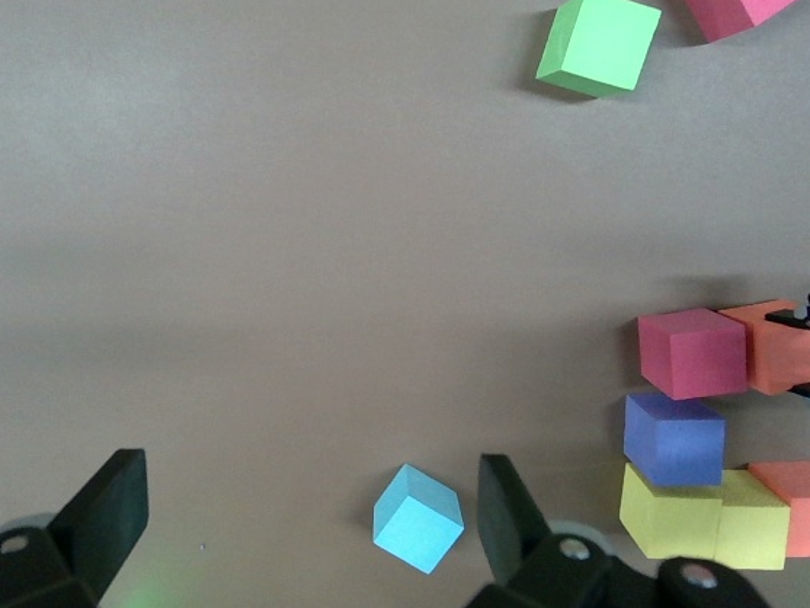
Measured in the wrist cam image, the light blue block located at <418, 514>'s vertical distance from the end effector's aim line is seven inches down.
To line the gripper up with the purple block located at <675, 438>, it needs to move eleven inches to the right.
The gripper's remaining advance to be level with the purple block located at <675, 438> is twelve inches.
Expressed in the hand's own frame, the displacement to the green block located at <601, 34> is eight inches to the right, nine inches up and eleven inches forward.
Looking down the gripper's axis, the fingertips are behind the light blue block located at <418, 514> by thirteen inches.
To line the gripper up with the light blue block located at <418, 514>, it needs to move three inches to the right.
